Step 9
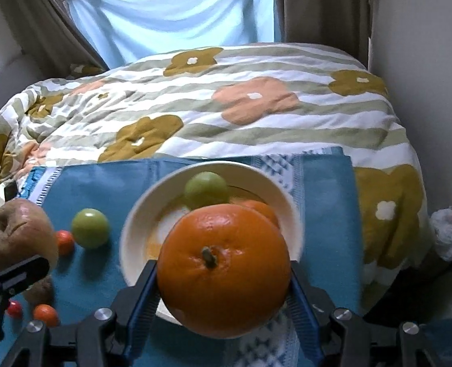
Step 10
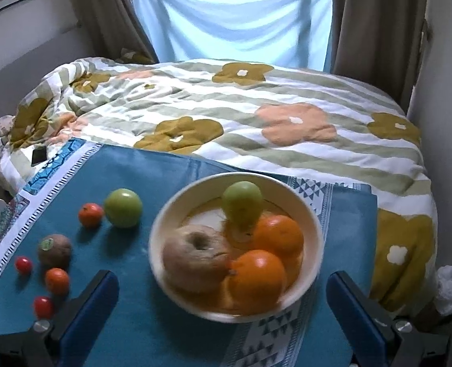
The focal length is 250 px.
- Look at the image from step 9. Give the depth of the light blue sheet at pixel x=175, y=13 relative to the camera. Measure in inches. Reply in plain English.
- Looks like 47.7 in.
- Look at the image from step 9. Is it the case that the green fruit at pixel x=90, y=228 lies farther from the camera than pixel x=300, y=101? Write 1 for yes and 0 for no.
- 0
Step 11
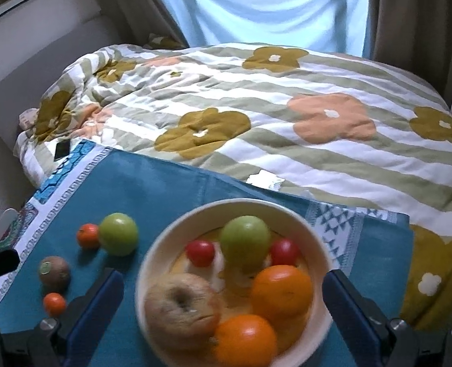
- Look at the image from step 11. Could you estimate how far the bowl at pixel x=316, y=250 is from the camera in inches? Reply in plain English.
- 9.0 in from the camera.
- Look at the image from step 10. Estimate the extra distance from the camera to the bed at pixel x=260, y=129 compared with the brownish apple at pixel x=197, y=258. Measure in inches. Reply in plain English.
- About 22.3 in.
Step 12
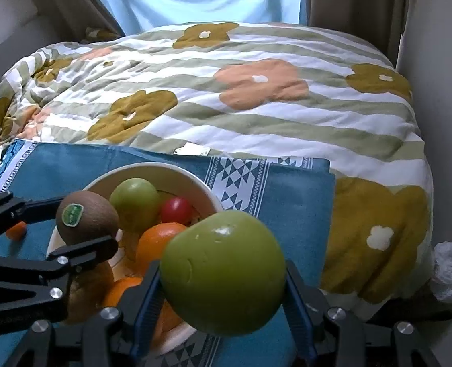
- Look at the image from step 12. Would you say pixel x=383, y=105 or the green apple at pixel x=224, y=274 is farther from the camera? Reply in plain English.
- Pixel x=383, y=105 is further.
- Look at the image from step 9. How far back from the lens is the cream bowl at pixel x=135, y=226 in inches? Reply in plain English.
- The cream bowl at pixel x=135, y=226 sits about 11.0 in away.
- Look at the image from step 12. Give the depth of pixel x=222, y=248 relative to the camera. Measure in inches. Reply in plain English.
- 3.4 in.
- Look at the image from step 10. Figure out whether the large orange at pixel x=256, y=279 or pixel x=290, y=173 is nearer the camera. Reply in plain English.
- The large orange at pixel x=256, y=279 is closer.
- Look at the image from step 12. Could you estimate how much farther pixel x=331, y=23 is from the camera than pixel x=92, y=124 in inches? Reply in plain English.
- Pixel x=331, y=23 is farther by 9.2 in.
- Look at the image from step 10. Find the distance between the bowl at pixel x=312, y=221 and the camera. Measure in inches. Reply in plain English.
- 10.9 in.
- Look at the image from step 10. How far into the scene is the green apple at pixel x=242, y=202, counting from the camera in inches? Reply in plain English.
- I'd estimate 11.3 in.
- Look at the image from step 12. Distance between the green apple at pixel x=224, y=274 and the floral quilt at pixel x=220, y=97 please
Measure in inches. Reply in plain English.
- Straight line: 25.1 in.
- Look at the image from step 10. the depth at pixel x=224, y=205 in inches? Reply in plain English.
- Approximately 11.7 in.
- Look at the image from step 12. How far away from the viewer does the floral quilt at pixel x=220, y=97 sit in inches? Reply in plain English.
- The depth is 26.0 in.
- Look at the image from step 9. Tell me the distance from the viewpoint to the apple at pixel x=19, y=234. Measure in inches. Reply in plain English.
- Roughly 4.9 in from the viewpoint.
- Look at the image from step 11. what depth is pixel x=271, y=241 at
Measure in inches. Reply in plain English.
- 10.5 in, roughly.
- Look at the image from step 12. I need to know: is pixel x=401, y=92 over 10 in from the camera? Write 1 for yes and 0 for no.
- 1
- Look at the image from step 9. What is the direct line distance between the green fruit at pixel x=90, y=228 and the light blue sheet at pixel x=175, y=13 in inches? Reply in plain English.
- roughly 57.0 in
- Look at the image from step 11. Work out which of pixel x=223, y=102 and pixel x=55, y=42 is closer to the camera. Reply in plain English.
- Should be pixel x=223, y=102.
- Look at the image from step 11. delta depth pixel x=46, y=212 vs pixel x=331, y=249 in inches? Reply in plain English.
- 5.2 in more distance.
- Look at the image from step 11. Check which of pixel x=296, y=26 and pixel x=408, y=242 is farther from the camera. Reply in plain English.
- Pixel x=296, y=26, it's more distant.
